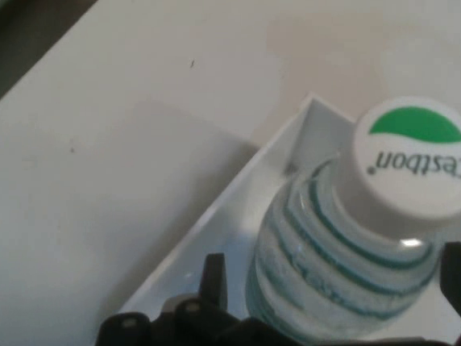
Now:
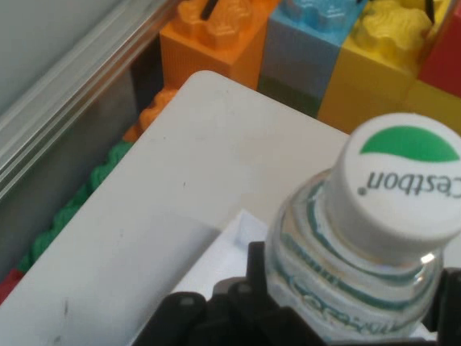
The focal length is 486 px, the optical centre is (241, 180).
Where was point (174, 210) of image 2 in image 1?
[170, 107]
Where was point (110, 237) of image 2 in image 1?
[51, 152]
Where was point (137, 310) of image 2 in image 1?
[96, 289]
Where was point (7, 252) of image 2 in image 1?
out of view
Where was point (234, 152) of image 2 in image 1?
[278, 11]
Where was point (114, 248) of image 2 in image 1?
[58, 171]
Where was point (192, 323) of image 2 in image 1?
on the gripper
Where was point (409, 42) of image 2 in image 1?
out of view
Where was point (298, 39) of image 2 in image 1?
out of view
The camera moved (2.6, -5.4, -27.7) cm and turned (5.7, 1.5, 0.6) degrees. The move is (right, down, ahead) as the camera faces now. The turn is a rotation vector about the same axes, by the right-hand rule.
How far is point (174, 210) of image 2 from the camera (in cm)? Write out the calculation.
In image 1: (170, 107)
Lens distortion: small
With the camera's turn undone = (170, 107) rotated by (-5.7, -1.5, -0.6) degrees = (157, 156)
Parallax in y = 156 - 210 = -54 px
Pixels from centre = 156 - 180 = -24 px
Depth = (focal length · move down - pixels from centre · move ahead) / parallax = (486 · (-5.4) - (-24) · (-27.7)) / (-54) = (-2624.4 - 664.8) / (-54) = -3289.2 / (-54) = 60.9 cm
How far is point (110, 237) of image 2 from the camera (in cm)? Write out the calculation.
In image 1: (51, 152)
Lens distortion: small
With the camera's turn undone = (51, 152) rotated by (-5.7, -1.5, -0.6) degrees = (36, 202)
Parallax in x = 36 - 110 = -74 px
Pixels from centre = 36 - 241 = -205 px
Depth = (focal length · move right - pixels from centre · move ahead) / parallax = (486 · 2.6 - (-205) · (-27.7)) / (-74) = (1263.6 - 5678.5) / (-74) = -4414.9 / (-74) = 59.7 cm
